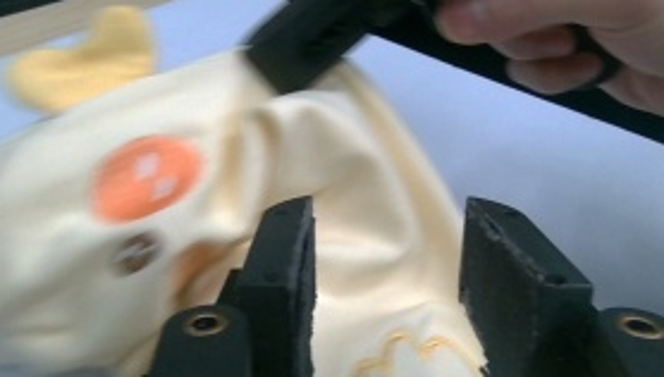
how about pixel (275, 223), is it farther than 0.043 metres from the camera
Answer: Yes.
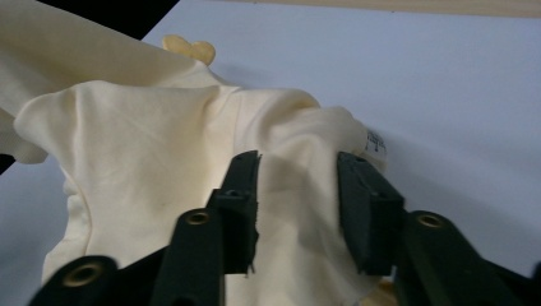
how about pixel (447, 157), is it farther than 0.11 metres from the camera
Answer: Yes.
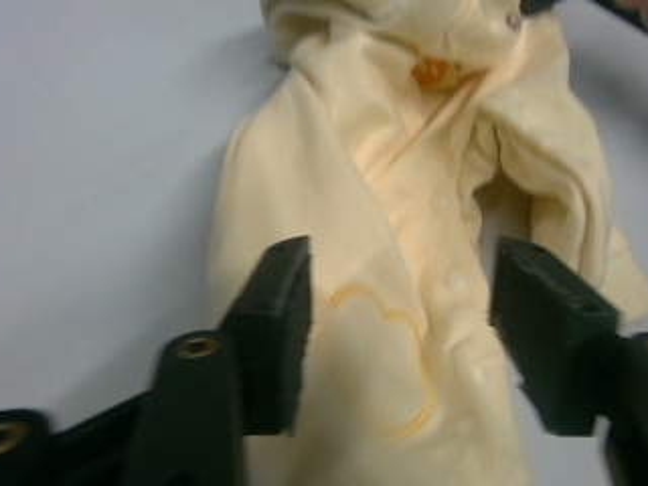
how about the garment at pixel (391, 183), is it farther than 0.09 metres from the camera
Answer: Yes.
